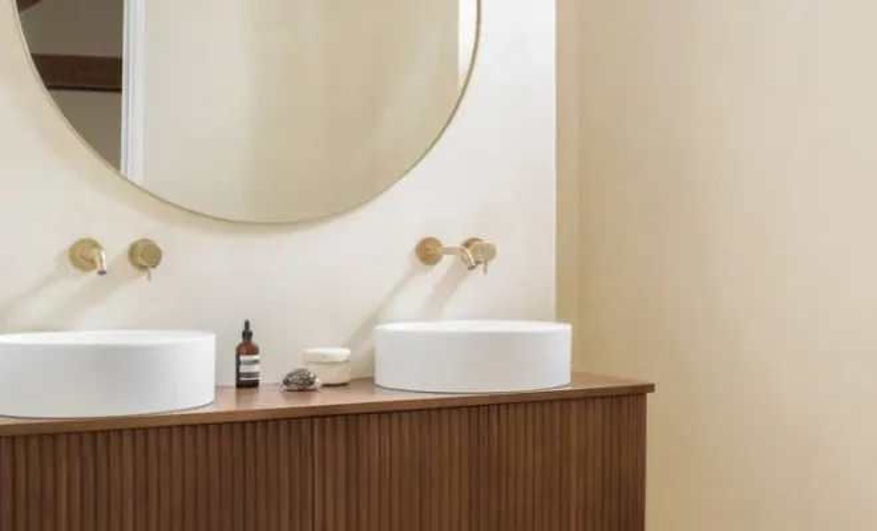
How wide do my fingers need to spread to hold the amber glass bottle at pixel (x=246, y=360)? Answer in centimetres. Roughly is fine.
5

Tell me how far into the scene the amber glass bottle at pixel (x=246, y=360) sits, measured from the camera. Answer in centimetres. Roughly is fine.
295

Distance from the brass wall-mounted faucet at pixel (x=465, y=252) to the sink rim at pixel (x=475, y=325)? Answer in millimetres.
159

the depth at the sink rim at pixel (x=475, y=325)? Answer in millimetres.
3187

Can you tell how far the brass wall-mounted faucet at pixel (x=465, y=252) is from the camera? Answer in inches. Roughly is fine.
125

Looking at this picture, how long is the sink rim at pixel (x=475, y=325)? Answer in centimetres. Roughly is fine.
42

